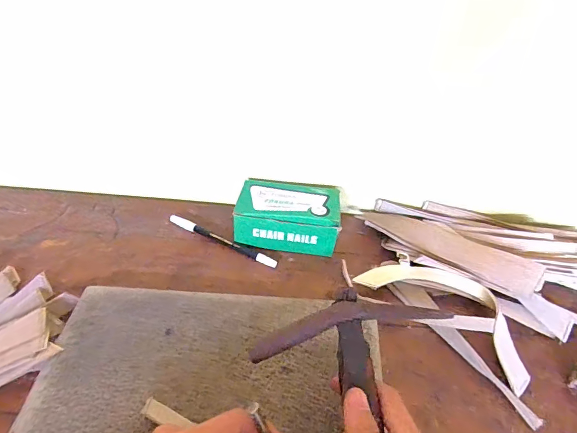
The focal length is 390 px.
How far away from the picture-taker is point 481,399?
1.140ft

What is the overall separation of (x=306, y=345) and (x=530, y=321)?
0.237m

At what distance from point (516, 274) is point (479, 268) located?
0.036 metres

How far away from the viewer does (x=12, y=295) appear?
38.6 centimetres

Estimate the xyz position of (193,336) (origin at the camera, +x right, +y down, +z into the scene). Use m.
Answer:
(-0.089, 0.113, 0.362)

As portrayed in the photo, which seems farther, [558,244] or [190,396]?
[558,244]

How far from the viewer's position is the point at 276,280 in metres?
0.433

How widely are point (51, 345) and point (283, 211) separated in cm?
25.7

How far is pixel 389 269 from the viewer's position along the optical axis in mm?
422

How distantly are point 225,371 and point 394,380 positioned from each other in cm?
15.6

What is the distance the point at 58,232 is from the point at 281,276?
0.278 m

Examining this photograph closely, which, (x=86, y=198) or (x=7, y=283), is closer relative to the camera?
(x=7, y=283)

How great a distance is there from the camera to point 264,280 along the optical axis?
433mm

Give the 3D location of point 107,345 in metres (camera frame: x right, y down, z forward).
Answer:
(-0.164, 0.117, 0.352)

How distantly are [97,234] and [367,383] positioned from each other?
14.13 inches

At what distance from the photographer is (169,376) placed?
13.21 inches

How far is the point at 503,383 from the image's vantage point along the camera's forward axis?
0.354 metres

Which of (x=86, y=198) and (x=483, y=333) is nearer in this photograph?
(x=483, y=333)

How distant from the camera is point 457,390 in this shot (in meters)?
0.353

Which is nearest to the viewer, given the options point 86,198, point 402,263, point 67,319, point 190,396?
point 190,396

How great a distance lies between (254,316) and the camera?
1.258ft

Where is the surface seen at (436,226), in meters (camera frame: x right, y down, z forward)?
(0.181, 0.012, 0.473)

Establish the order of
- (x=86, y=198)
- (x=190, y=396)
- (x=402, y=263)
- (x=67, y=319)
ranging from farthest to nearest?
1. (x=86, y=198)
2. (x=402, y=263)
3. (x=67, y=319)
4. (x=190, y=396)
